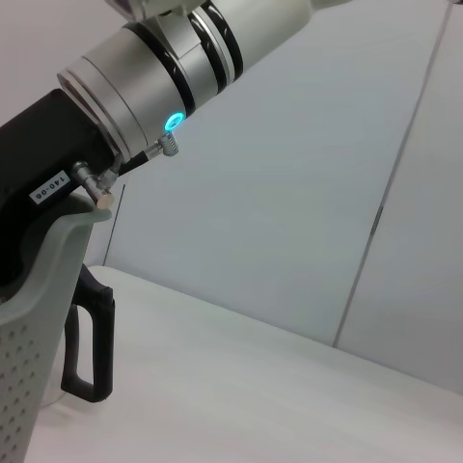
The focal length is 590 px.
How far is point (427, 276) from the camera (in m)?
0.84
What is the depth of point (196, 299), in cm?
91.1
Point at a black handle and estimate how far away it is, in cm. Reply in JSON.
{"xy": [92, 296], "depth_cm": 45.4}
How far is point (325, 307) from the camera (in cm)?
88.2
